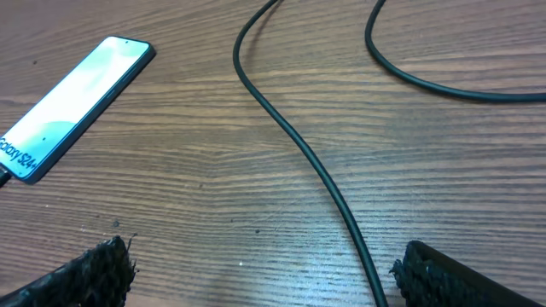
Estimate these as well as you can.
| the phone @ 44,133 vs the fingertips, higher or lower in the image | Higher. |
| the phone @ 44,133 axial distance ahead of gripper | 5.7 in. |
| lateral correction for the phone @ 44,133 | Left. |
